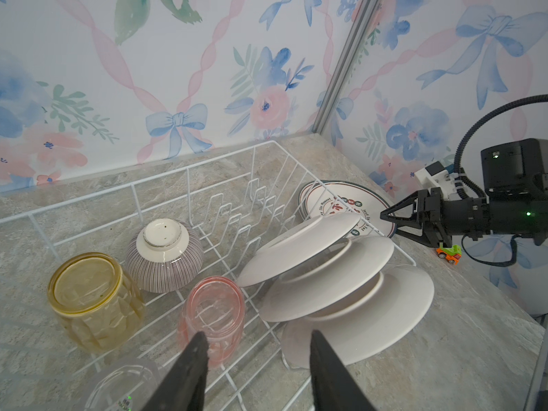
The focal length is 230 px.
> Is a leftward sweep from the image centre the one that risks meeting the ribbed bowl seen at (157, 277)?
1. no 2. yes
2
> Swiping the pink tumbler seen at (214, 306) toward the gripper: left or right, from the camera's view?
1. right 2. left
1
